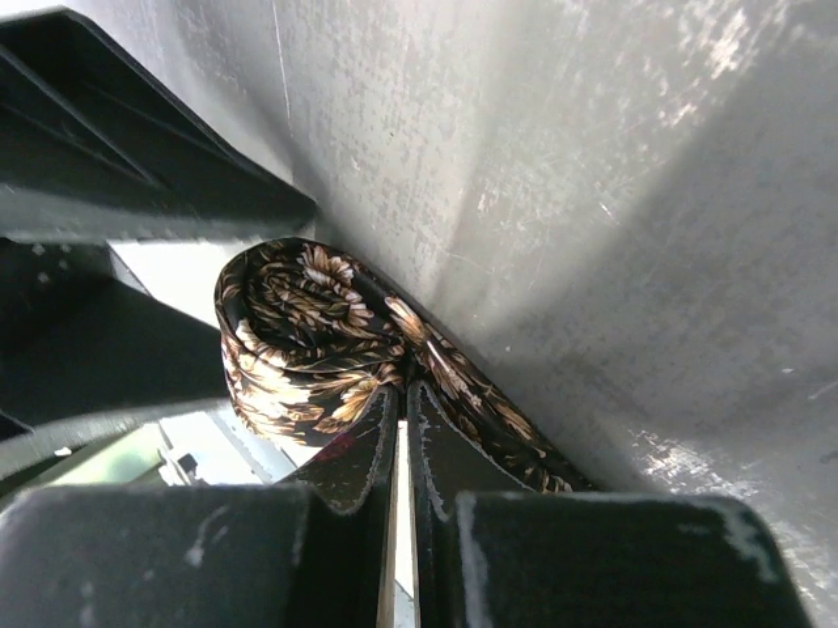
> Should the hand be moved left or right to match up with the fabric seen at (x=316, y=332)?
left
